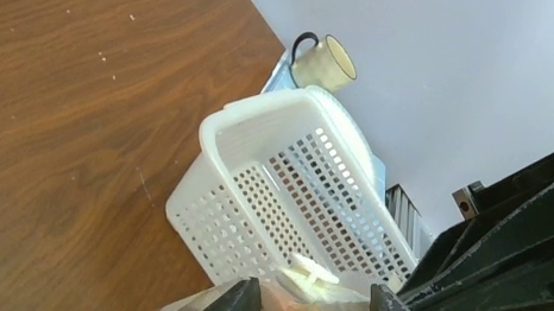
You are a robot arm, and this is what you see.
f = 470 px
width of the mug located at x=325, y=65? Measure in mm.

Approximately 109 mm.

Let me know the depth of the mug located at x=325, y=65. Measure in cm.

Approximately 77.7 cm.

